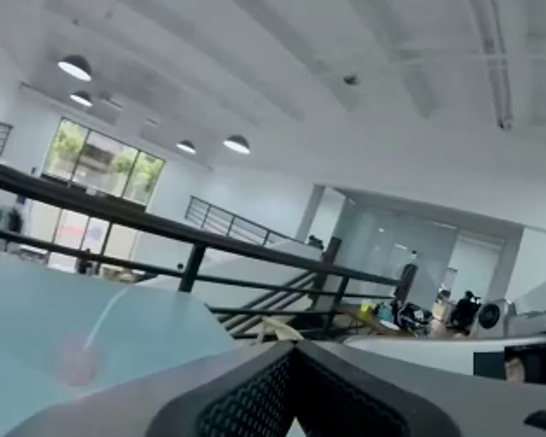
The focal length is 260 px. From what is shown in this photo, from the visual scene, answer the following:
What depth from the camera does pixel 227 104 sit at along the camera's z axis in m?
6.175

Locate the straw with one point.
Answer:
(101, 320)

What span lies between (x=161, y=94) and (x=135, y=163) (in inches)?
85.17

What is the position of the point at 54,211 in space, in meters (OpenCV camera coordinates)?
(-6.778, -0.164, 6.869)

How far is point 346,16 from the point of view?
2.686m

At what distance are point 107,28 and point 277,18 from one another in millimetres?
3791

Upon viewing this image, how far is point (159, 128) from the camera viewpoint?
22.887ft

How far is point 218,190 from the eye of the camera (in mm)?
6887

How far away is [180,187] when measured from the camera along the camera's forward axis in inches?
292.72

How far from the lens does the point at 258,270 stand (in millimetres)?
3530

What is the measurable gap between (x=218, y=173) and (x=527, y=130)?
667.5cm

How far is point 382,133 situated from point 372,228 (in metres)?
2.199

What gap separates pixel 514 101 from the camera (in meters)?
2.142

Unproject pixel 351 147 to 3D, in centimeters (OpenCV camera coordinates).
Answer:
(145.0, -131.7, 459.3)

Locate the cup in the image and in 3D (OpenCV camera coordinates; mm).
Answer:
[75,361], at (-449, 325, 477)

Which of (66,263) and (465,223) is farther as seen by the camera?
(66,263)

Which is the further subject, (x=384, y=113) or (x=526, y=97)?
(x=384, y=113)

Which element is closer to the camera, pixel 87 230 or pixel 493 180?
pixel 493 180

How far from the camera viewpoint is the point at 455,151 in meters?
3.210
